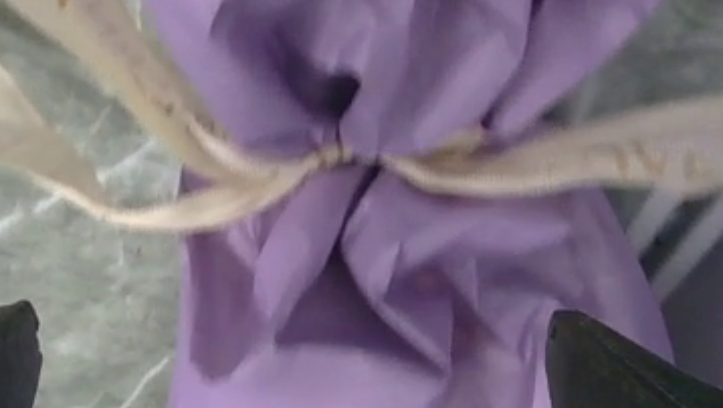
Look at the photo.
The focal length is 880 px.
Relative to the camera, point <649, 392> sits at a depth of 10.4 cm.
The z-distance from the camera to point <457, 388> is 21.1 cm.
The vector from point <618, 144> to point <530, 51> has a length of 2.7 cm.
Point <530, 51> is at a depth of 17.2 cm.
